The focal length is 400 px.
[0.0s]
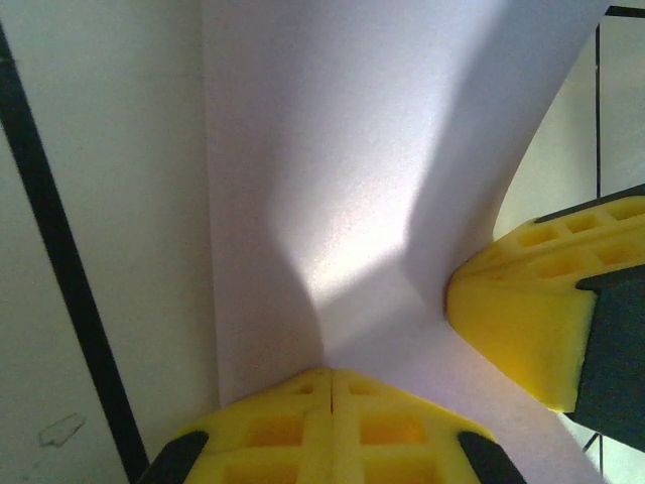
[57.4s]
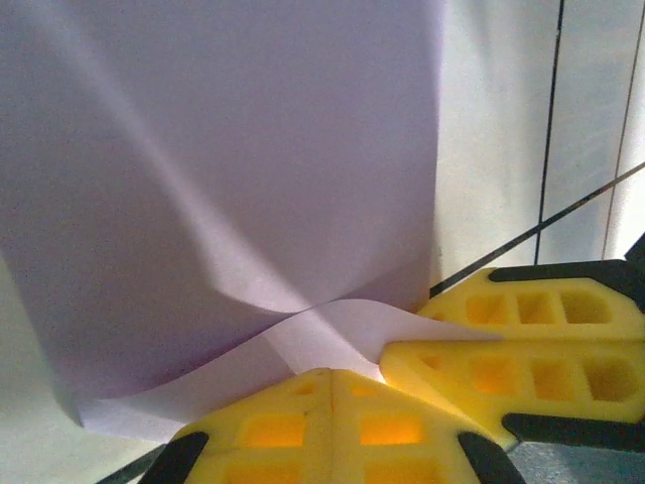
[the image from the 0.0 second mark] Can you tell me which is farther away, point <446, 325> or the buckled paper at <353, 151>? point <446, 325>
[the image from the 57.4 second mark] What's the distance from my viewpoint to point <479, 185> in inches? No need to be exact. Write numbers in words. five inches
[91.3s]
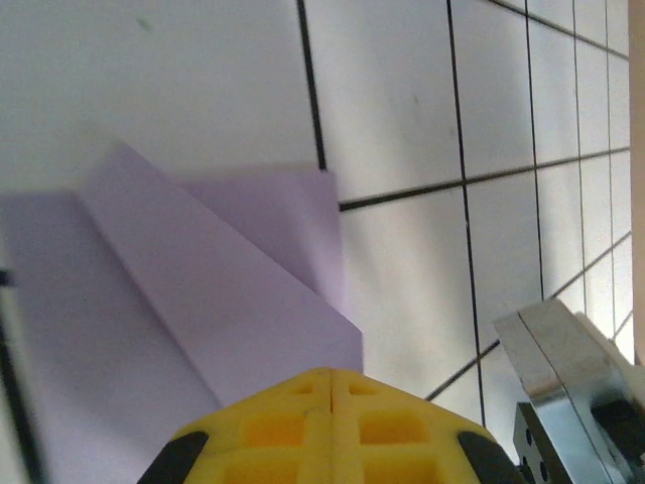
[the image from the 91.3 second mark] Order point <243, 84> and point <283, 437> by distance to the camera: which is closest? point <283, 437>
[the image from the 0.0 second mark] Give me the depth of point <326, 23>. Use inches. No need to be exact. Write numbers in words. three inches
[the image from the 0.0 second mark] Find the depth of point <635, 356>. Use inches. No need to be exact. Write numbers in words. three inches
